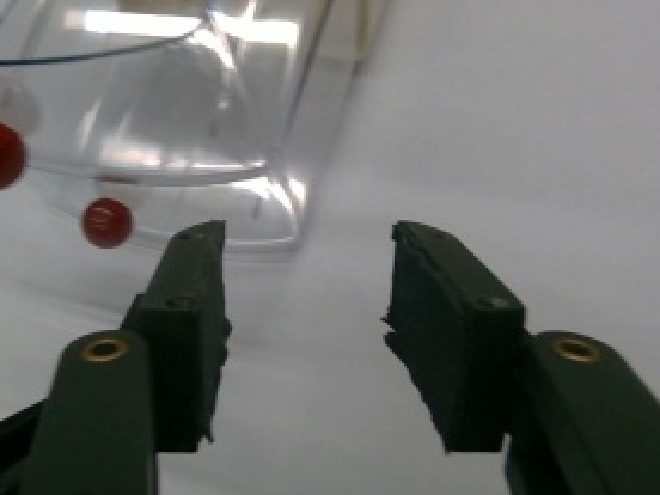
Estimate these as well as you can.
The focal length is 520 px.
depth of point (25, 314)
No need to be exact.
186 millimeters

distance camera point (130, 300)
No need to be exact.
187 millimeters

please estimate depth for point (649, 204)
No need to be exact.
203 millimeters

